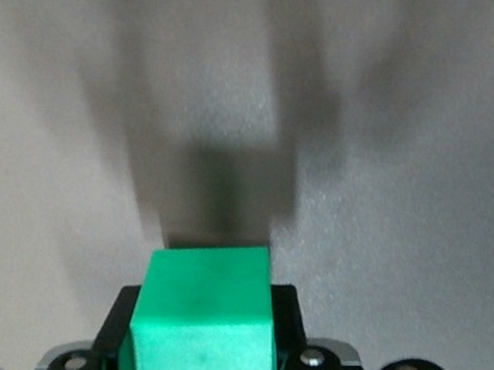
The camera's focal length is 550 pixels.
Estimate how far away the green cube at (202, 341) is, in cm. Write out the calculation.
Real size ≈ 3.3 cm
Edge pixels: (130, 345), (274, 338)
Size in the image = √((274 - 130)² + (345 - 338)²) = 144 px
Distance from the camera = focal length × real size / size in the image = 550 × 3.3 / 144 = 12.6 cm
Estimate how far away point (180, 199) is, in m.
0.169
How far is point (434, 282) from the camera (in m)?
0.178
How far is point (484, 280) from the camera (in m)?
0.177
